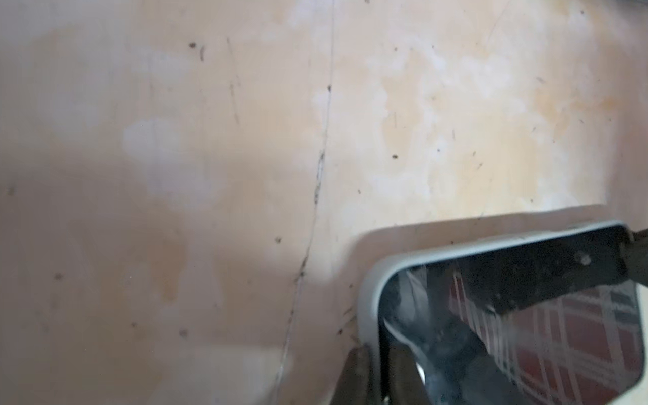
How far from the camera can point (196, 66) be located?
0.10 meters

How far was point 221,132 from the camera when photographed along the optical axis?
0.317 feet

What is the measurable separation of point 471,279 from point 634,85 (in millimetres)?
172

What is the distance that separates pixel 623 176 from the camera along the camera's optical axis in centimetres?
16.2

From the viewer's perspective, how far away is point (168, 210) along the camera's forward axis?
0.303 ft

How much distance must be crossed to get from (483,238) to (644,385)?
13.6 centimetres

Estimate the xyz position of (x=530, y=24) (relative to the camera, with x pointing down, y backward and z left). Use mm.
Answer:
(-78, -141, -97)

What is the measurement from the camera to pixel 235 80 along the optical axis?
0.322 ft

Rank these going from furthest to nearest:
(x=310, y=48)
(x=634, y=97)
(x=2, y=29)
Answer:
(x=634, y=97), (x=310, y=48), (x=2, y=29)

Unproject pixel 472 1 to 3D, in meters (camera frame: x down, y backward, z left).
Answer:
(-0.079, -0.129, -0.062)

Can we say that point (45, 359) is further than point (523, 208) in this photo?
No

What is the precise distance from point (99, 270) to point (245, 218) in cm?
3.2

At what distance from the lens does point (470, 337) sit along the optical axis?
11.0cm

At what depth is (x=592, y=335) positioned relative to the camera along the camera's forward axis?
0.439 ft

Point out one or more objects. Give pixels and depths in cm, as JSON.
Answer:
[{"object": "phone case", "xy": [371, 298], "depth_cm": 10.1}]

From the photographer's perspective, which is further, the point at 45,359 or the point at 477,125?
the point at 477,125

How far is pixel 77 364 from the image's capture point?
8.7 centimetres

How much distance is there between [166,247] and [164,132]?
0.088ft
